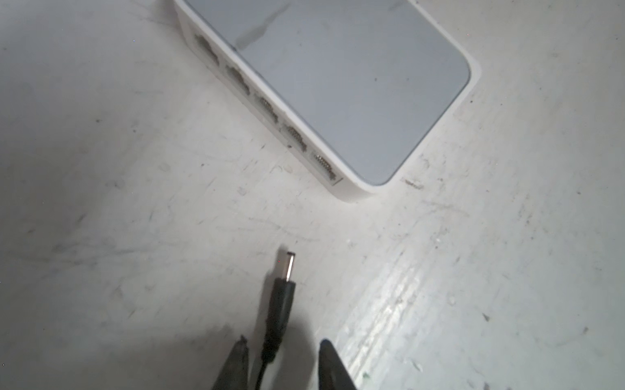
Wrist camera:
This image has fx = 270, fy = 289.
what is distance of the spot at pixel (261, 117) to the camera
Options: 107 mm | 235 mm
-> 107 mm
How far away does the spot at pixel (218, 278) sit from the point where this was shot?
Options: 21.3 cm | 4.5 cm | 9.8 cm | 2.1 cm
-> 9.8 cm
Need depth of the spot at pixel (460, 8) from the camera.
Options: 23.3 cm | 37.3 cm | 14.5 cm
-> 14.5 cm
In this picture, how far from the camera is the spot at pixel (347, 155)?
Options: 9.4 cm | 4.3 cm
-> 9.4 cm
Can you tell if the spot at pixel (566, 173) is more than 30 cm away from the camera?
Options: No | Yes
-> No
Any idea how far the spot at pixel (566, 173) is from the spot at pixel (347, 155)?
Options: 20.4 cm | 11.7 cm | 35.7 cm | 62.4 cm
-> 11.7 cm
